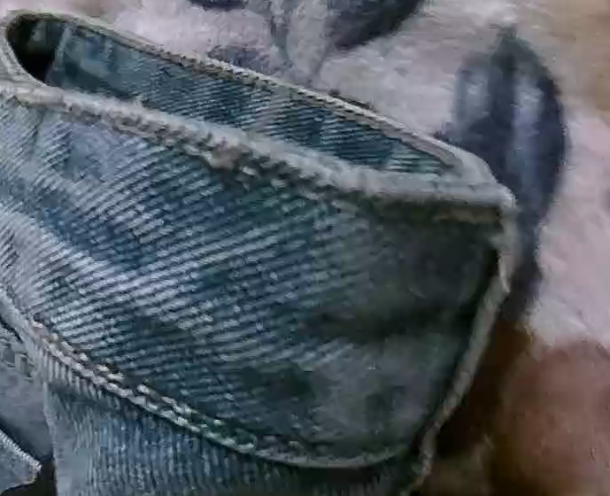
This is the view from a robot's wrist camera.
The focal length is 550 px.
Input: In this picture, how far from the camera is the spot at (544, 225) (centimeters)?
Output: 7.7 cm
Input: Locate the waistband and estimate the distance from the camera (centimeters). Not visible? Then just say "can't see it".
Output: (214, 158), 5.6 cm
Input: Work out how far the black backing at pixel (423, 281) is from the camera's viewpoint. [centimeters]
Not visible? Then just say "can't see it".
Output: can't see it
